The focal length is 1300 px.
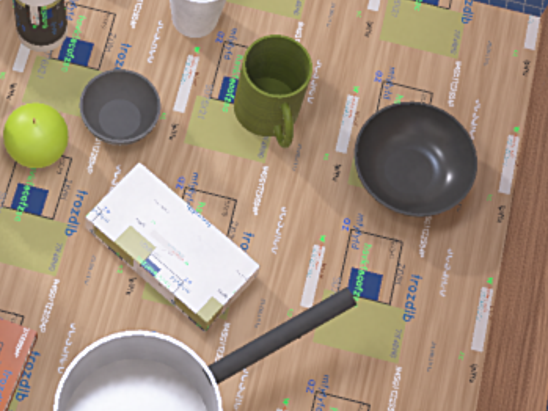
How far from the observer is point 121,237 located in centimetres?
142.1

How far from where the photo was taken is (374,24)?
1.601m

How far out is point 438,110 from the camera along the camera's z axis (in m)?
1.521

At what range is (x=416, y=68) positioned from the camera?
158.6 centimetres

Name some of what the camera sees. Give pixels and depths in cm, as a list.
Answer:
- pot (156, 408): 139.2 cm
- box (171, 247): 142.5 cm

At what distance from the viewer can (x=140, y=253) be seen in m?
1.417

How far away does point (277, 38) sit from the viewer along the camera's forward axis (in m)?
1.463

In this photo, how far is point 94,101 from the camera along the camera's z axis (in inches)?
59.23

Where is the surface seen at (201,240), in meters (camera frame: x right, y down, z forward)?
(-0.080, 0.039, 1.432)

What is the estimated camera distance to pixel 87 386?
4.563 feet

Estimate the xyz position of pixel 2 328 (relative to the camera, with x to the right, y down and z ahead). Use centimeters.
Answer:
(-29.3, 13.3, 138.0)
